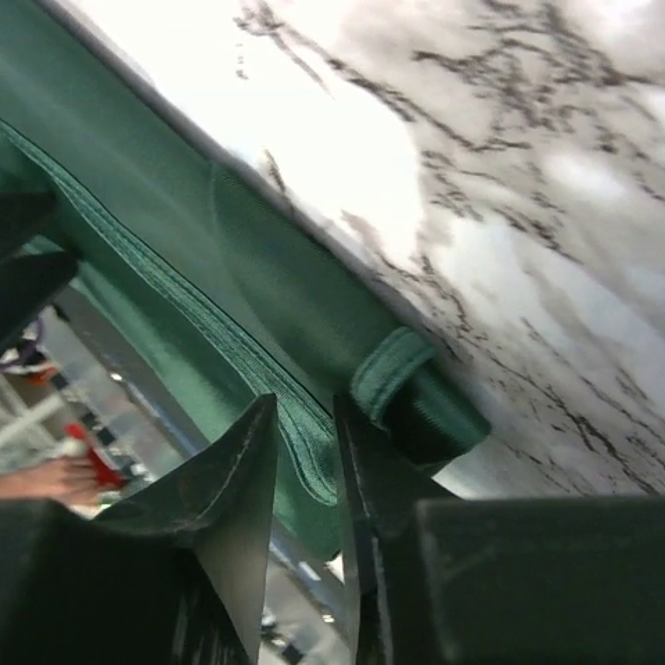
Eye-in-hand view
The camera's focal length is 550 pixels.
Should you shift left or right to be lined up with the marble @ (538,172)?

Right.

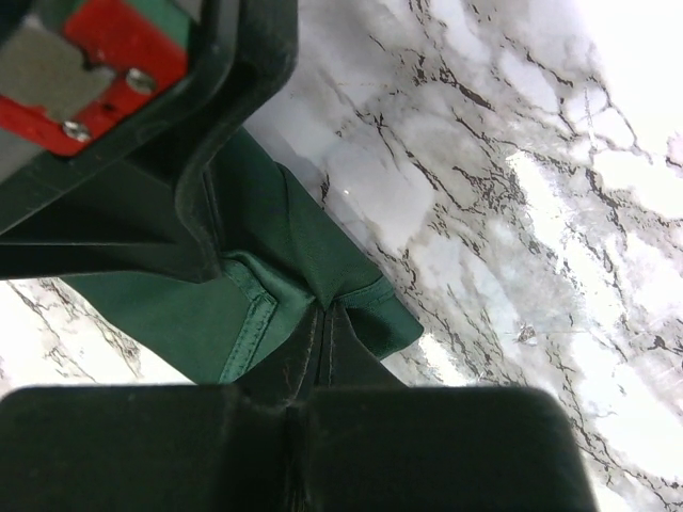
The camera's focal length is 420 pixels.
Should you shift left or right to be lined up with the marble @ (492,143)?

Right.

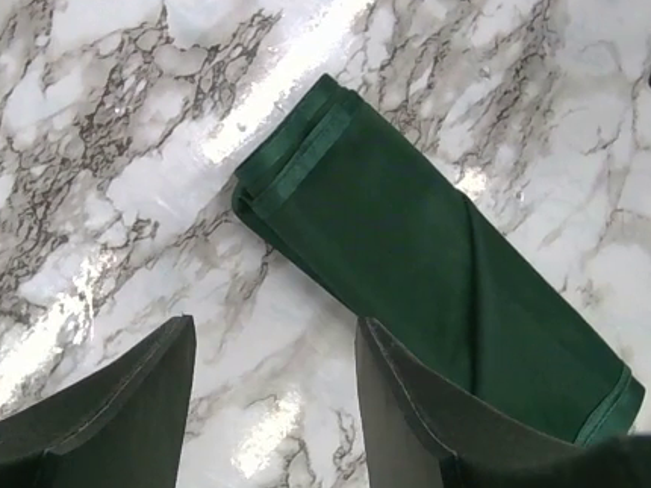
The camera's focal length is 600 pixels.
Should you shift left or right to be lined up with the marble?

Left.

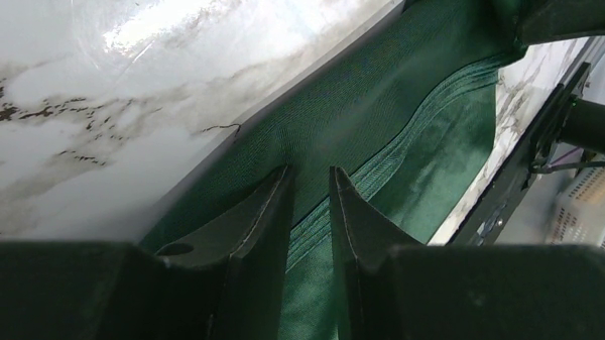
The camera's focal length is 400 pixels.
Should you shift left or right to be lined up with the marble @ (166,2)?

Left.

